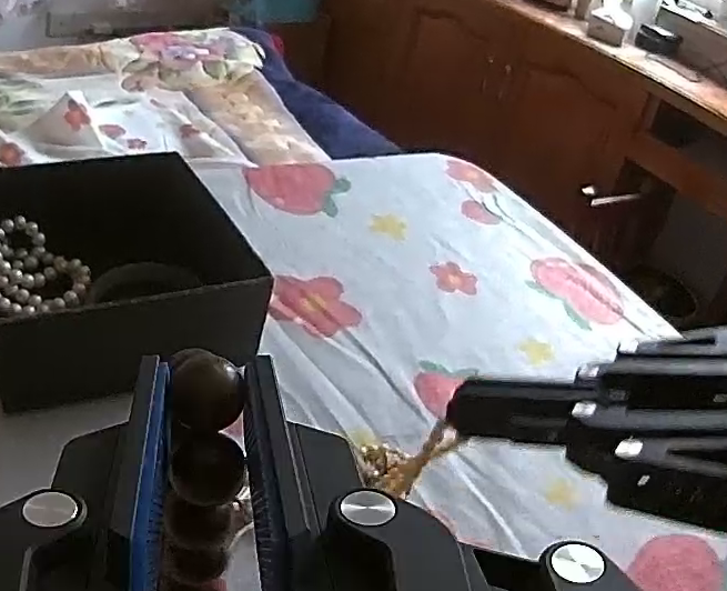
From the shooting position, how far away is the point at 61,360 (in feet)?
0.869

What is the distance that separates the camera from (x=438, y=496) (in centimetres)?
30.8

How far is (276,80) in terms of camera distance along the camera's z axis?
1.370 meters

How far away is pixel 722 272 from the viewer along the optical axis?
1.581 meters

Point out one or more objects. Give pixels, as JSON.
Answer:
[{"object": "pearl strand", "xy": [32, 269]}]

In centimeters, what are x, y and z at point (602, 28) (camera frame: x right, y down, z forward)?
(58.7, -59.2, 145.3)

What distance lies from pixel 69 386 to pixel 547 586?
0.253m

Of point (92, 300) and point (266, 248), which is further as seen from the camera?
point (266, 248)

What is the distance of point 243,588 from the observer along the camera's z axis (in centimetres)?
24.6

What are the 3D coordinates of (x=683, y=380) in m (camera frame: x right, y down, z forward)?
(0.116, 0.033, 0.226)

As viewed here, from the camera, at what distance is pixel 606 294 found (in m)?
0.490

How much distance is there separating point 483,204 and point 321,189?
0.138 metres

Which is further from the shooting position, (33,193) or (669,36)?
(669,36)

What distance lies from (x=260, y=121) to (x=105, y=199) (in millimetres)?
874

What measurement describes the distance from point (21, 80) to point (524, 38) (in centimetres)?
112.2

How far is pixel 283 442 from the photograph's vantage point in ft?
0.308

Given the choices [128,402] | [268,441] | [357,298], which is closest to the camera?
[268,441]

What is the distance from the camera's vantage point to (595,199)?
113.8 cm
